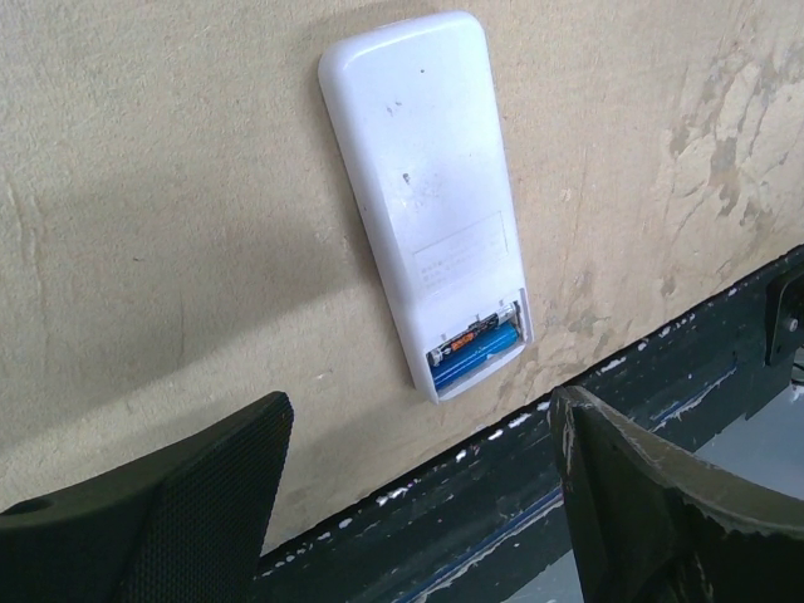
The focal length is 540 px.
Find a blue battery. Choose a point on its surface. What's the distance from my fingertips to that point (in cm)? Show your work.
Where the fingertips would meet: pixel (427, 395), depth ≈ 14.8 cm
Blue battery: pixel (494, 339), depth ≈ 22.0 cm
Ahead = object depth - fingertip depth = 22.0 - 14.8 = 7.2 cm
Right of the fingertips ≈ 2.3 cm
Down from the fingertips ≈ -1.1 cm
Straight-line distance = √(ahead² + right² + down²) = √(7.2² + 2.3² + (-1.1)²) = 7.6 cm
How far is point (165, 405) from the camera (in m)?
0.163
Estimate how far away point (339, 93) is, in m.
0.150
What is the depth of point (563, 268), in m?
0.249
